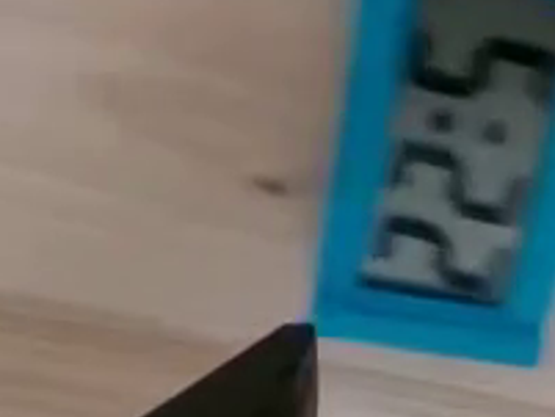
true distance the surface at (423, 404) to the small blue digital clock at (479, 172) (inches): 2.1
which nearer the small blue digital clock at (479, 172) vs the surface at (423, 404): small blue digital clock at (479, 172)
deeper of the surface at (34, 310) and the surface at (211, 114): surface at (34, 310)
